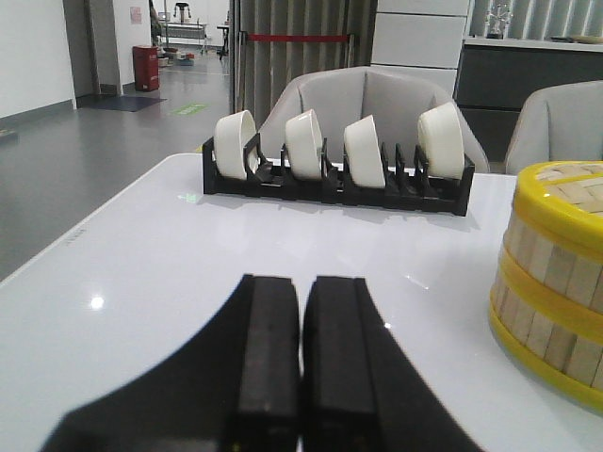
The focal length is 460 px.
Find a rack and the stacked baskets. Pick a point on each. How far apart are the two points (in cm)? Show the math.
Rack: at (339, 179), depth: about 75.2 cm
Stacked baskets: at (555, 282), depth: about 35.5 cm
Offset across the image: about 16.7 cm
Depth offset = 75.2 - 35.5 = 39.7 cm
Distance = sqrt(offset across the image^2 + depth offset^2) = sqrt(16.7^2 + 39.7^2) = 43.1 cm
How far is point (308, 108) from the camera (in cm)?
102.8
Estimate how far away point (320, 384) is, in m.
0.078
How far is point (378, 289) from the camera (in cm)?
49.4
